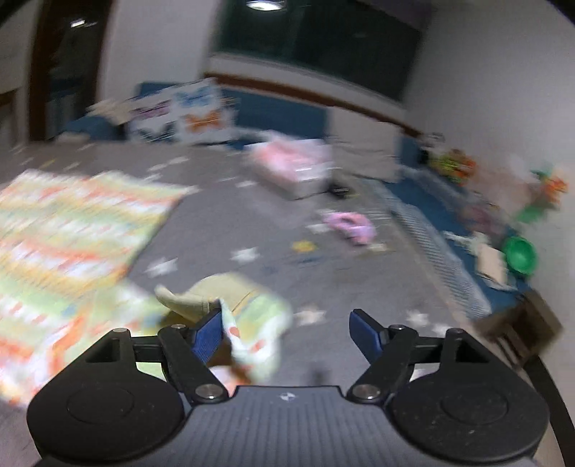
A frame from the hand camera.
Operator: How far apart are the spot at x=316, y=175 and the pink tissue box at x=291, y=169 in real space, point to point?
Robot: around 4.6 cm
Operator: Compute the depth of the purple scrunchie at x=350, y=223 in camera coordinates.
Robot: around 39.1 cm
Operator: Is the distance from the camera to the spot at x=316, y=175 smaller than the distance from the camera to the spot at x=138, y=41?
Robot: yes
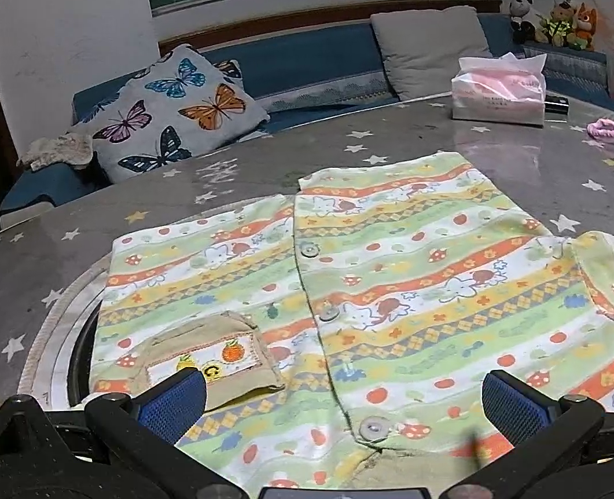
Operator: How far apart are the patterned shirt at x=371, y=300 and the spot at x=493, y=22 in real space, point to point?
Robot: around 236.7 cm
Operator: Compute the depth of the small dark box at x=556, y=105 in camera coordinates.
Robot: around 51.6 cm
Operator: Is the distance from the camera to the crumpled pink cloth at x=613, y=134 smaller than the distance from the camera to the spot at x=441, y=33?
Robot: yes
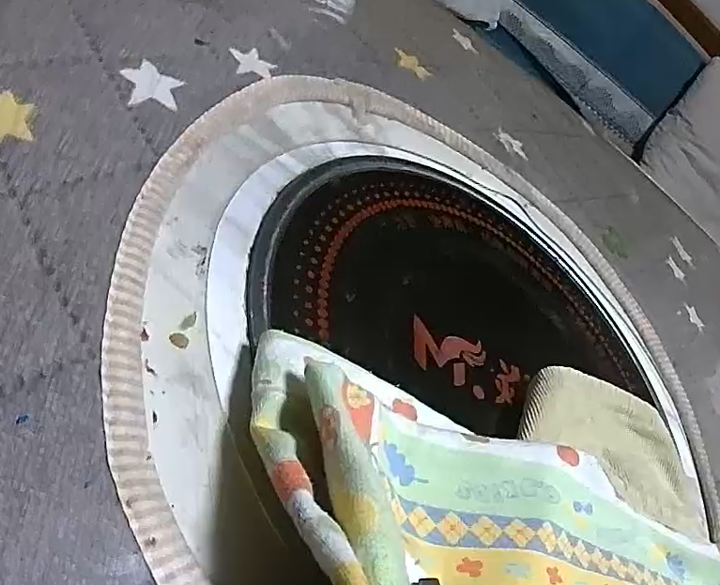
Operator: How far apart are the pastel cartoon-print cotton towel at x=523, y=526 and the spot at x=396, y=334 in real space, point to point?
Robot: around 8.4 cm
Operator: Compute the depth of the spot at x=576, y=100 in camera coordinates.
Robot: around 185.2 cm
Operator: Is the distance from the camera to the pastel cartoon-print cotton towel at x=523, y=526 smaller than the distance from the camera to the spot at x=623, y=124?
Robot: yes
